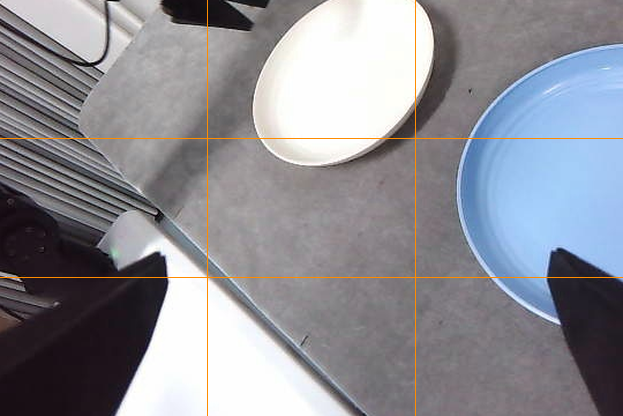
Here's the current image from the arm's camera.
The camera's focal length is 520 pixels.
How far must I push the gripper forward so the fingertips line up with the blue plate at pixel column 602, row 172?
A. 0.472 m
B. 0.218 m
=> B
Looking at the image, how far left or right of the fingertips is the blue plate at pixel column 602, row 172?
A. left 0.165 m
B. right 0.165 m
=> B
